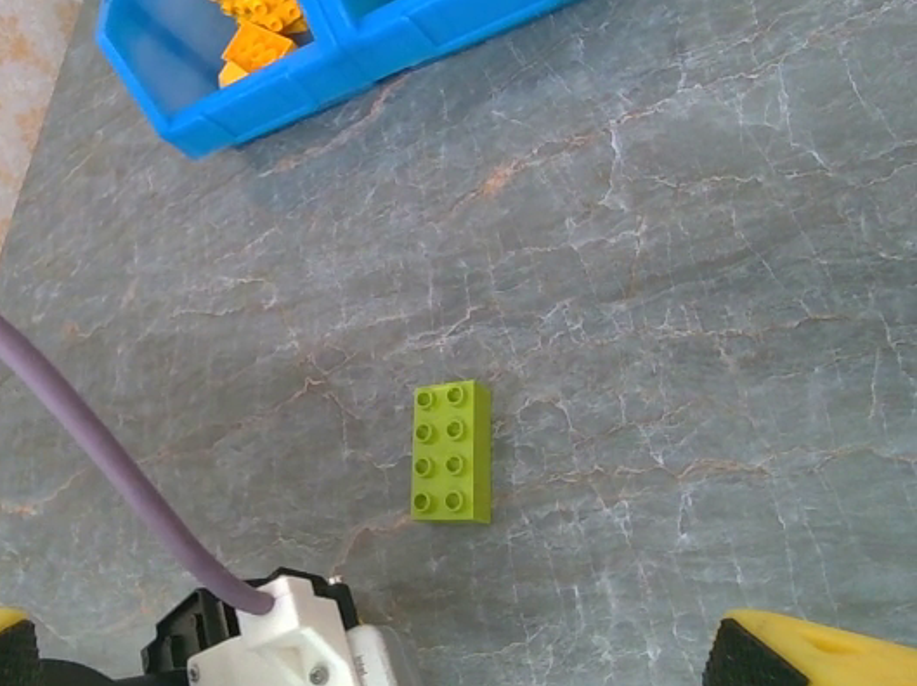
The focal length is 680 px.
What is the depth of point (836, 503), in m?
0.238
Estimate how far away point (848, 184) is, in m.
0.262
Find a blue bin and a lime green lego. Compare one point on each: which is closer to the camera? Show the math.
Blue bin: at (163, 37), depth ≈ 45.9 cm
Lime green lego: at (453, 409), depth ≈ 31.3 cm
Comparison: 31.3 < 45.9
Answer: lime green lego
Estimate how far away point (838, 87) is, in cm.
27.4
